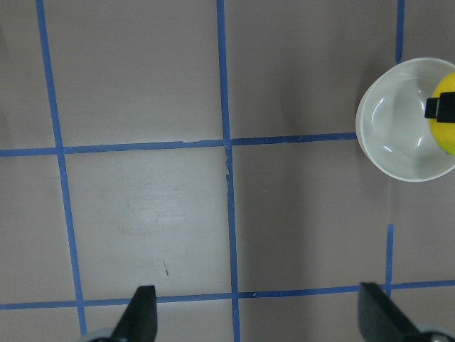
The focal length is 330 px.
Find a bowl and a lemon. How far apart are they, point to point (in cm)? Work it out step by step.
Bowl: pixel (395, 138), depth ≈ 46.9 cm
Lemon: pixel (443, 131), depth ≈ 34.3 cm
Offset in the image plane ≈ 1.5 cm
Depth offset = 46.9 − 34.3 = 12.6 cm
Straight-line distance = √(offset in the image plane² + depth offset²) = √(1.5² + 12.6²) = 12.7 cm
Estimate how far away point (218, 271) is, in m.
0.50
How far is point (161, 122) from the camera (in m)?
0.46
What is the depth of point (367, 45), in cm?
45.1
